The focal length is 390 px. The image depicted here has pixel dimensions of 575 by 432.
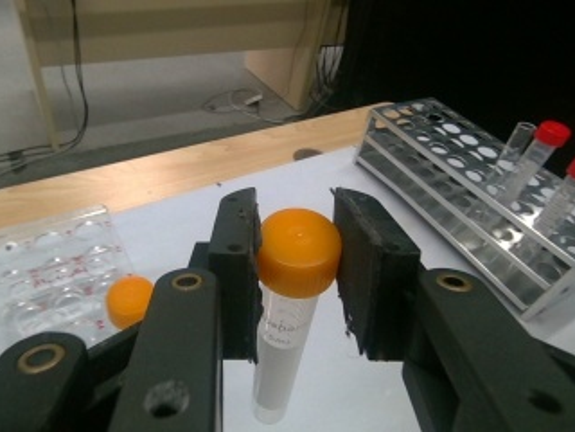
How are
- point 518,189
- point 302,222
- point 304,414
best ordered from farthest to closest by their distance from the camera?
point 518,189 → point 304,414 → point 302,222

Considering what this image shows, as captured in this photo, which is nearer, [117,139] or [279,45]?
[117,139]

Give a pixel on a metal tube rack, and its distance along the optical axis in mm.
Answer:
(457,171), 373 mm

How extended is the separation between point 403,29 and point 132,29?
91.5 centimetres

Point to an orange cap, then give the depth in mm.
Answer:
(300,249), 95 mm

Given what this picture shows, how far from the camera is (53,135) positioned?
141.7 centimetres

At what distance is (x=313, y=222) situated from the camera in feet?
0.342

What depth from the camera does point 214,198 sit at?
39.1 centimetres

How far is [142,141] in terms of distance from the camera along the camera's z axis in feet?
5.164

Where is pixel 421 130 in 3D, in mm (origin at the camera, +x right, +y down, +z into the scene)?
(140, -90, 423)

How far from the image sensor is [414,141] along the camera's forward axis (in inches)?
15.99

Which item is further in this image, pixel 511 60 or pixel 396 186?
pixel 511 60

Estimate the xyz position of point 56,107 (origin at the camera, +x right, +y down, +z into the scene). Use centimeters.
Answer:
(-101.6, -47.9, 163.0)

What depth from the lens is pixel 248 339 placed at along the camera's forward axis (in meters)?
0.082

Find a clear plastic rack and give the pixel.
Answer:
[47,261]

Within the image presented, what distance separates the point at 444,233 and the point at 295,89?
5.440 ft

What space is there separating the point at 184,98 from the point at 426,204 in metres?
1.732

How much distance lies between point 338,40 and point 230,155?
150.1 centimetres

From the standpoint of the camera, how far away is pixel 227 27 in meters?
1.486

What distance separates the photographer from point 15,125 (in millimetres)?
1517
